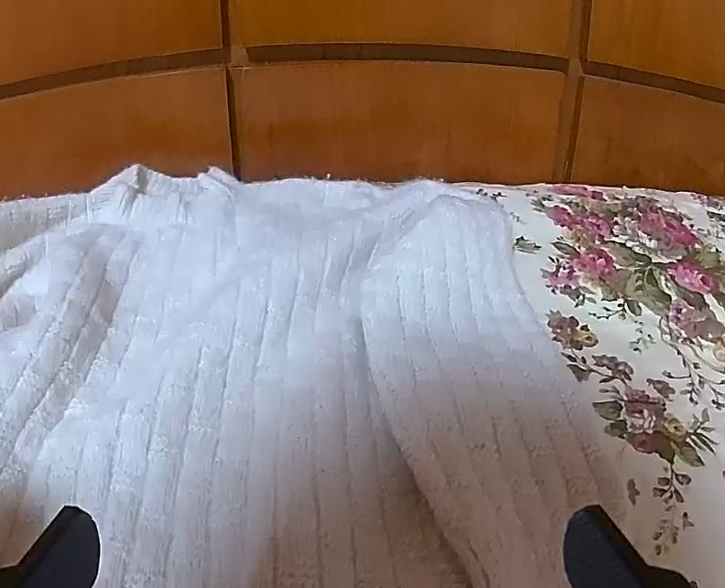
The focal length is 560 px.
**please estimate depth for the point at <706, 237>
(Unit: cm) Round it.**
50

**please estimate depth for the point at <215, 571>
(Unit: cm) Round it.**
19

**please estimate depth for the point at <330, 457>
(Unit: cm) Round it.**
24

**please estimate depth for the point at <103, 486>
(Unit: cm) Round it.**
22

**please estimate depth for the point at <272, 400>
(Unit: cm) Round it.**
27

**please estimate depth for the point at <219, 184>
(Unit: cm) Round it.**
48

